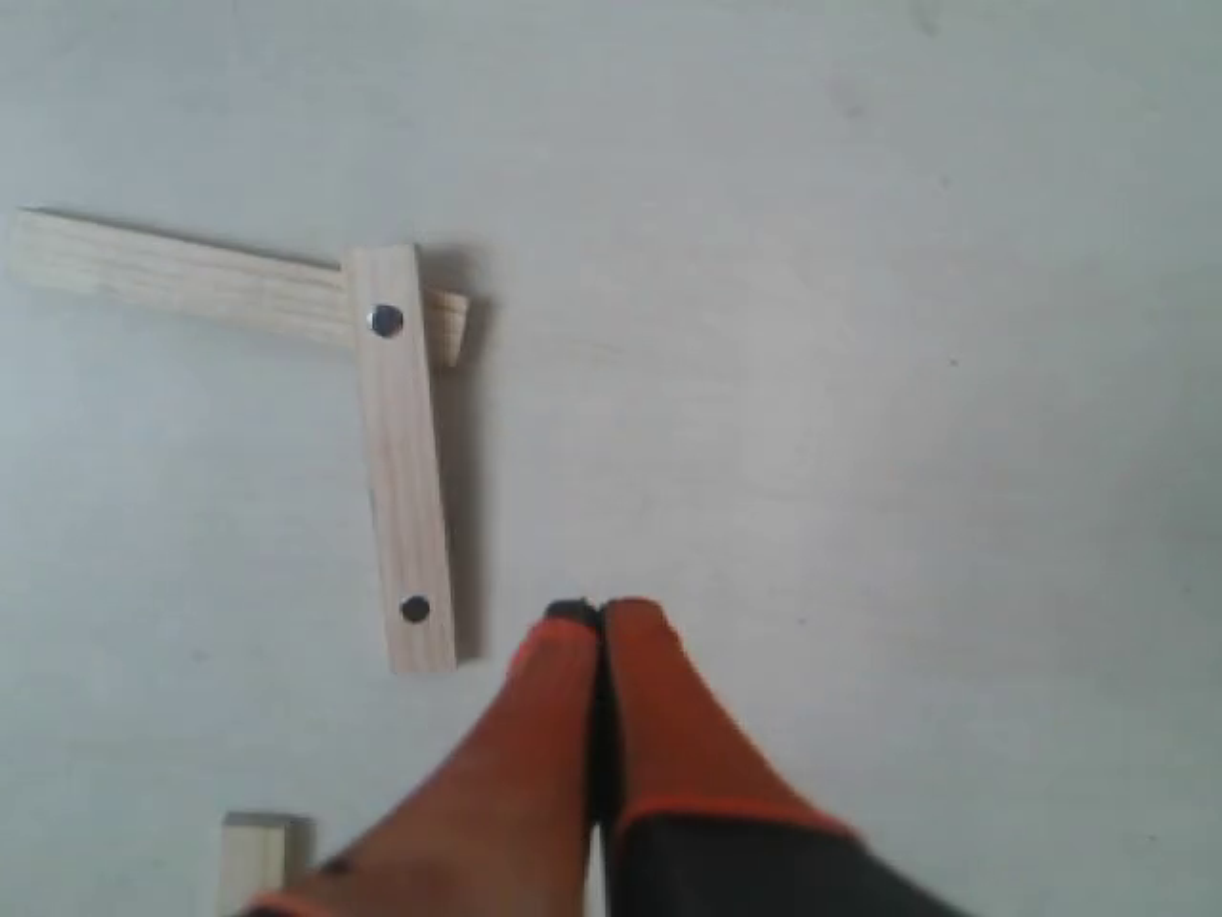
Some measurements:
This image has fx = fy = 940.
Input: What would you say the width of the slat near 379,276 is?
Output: 1.7 centimeters
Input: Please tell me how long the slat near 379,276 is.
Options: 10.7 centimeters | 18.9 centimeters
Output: 10.7 centimeters
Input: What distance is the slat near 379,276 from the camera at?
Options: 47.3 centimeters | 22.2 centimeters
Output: 22.2 centimeters
